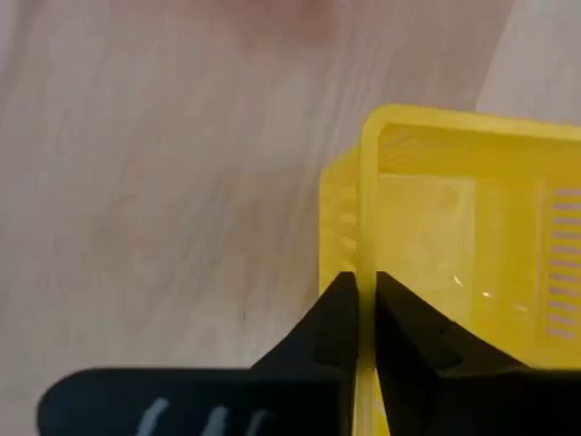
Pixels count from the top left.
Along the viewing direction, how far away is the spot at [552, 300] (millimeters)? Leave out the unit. 178
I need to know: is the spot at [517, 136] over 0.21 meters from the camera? no
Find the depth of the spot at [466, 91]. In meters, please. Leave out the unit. 0.187
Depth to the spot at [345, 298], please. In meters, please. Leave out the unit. 0.084
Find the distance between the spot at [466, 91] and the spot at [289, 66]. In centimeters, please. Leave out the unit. 8.8
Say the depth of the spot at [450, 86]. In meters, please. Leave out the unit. 0.186
